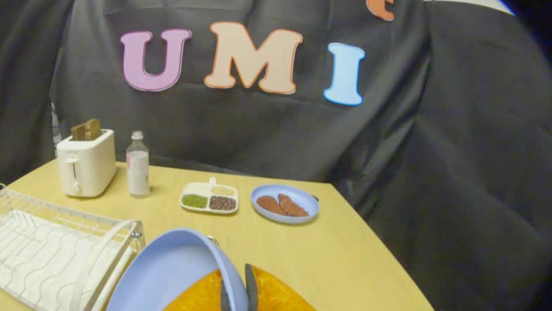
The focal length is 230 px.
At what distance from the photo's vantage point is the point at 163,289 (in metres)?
0.167

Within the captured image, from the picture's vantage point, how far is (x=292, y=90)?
2.761 feet

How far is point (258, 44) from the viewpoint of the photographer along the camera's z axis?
0.780 meters

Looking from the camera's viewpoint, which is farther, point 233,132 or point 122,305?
point 233,132

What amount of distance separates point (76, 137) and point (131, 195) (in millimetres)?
247

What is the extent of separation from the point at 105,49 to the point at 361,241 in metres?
1.180

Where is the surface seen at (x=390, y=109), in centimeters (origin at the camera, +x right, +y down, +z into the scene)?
(50.0, -23.6, 90.6)

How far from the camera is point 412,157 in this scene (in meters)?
0.913

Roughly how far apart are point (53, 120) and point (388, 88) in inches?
58.03

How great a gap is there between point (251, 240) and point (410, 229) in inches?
29.47

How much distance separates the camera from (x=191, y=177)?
2.258 ft

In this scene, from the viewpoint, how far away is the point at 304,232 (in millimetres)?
527

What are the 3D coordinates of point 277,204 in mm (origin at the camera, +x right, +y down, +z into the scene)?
(5, 150, 614)

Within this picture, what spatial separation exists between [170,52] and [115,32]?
299mm

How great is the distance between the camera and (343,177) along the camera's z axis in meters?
0.941

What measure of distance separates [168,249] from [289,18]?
3.113ft

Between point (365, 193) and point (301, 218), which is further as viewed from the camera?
point (365, 193)

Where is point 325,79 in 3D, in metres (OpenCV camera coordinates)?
(0.202, -0.340, 0.853)

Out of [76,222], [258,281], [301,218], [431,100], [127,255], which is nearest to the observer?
[258,281]

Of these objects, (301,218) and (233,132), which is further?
(233,132)

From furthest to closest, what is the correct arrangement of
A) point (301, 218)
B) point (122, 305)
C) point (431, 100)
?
point (431, 100) → point (301, 218) → point (122, 305)

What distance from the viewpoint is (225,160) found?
2.864ft

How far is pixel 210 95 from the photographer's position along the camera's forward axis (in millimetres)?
800
